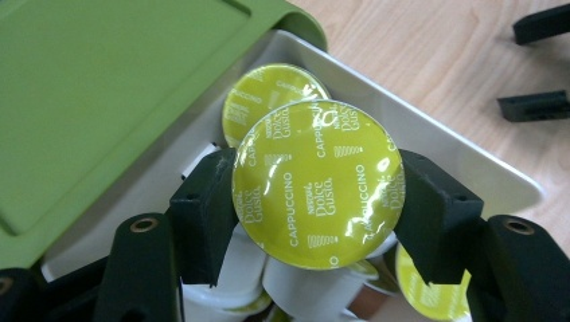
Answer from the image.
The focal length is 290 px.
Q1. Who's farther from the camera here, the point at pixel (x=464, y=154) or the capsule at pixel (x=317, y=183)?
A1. point at pixel (x=464, y=154)

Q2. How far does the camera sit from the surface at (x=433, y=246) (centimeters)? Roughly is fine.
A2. 7

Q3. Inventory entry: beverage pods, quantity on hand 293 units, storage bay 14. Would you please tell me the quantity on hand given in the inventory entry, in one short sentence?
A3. The quantity on hand is 293 units.

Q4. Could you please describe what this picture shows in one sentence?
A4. A dark gripper holds a yellow-green Nescafé Dolce Gusto cappuccino capsule above an open white container with more capsules inside, beside a green lid on a wooden-looking surface.

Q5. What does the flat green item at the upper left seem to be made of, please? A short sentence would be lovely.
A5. It seems to be made of plastic.

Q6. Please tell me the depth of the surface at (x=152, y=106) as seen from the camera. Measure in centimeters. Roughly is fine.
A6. 11

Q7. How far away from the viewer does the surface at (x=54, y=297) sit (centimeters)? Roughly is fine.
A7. 6

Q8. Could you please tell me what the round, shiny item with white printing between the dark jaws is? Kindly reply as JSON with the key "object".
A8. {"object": "coffee capsule"}

